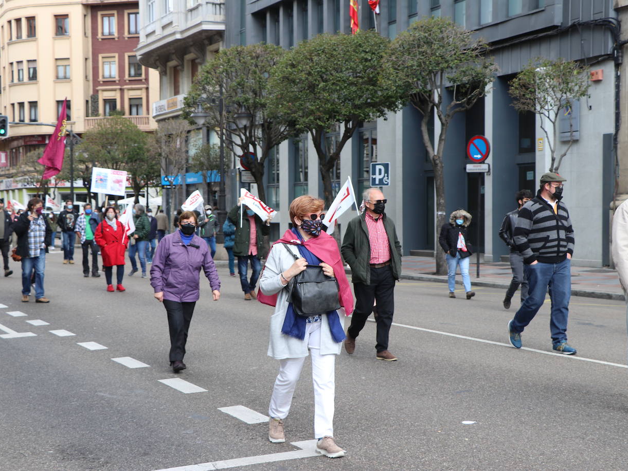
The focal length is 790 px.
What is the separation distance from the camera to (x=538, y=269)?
8.06 metres

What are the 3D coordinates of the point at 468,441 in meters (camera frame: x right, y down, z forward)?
(1.00, 1.34, 5.13)

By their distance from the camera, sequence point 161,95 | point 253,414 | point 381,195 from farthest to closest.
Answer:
1. point 161,95
2. point 381,195
3. point 253,414

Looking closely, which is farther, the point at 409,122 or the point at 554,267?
the point at 409,122

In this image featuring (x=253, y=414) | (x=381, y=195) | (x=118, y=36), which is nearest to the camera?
(x=253, y=414)

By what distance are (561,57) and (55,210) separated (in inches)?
1094

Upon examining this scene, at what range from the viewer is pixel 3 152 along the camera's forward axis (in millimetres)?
72083

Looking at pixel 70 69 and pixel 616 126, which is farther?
pixel 70 69

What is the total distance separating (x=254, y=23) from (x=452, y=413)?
110 feet

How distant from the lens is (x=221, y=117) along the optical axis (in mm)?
24634

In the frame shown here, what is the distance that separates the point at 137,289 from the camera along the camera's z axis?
16.1 meters

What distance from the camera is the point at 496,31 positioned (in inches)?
920

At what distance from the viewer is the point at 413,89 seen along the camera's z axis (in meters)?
20.1

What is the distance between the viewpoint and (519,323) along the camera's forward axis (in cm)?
857

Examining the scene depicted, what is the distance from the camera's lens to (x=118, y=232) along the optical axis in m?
16.0

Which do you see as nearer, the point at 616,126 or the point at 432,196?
the point at 616,126

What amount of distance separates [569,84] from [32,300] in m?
12.7

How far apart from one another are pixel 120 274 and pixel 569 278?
32.8ft

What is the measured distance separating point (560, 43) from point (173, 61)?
94.4ft

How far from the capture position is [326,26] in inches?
1233

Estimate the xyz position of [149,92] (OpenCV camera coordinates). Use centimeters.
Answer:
(-1297, -1129, 6241)

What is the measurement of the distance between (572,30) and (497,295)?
951 cm

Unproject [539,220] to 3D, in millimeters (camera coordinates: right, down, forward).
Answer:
(2320, -151, 8142)
